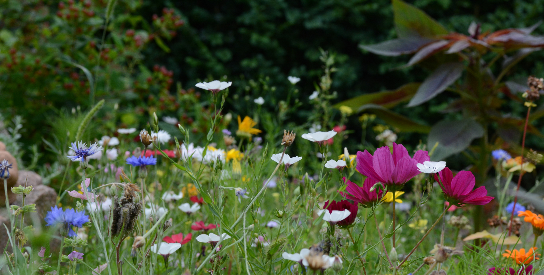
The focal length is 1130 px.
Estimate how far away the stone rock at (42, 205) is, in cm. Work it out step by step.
Edges: (17, 196), (46, 215)
Actual size ≈ 4.2 cm
Size in the image = √((46 - 17)² + (215 - 196)²) = 35 px
Depth = focal length × actual size / size in the image = 1130 × 4.2 / 35 = 135.6 cm
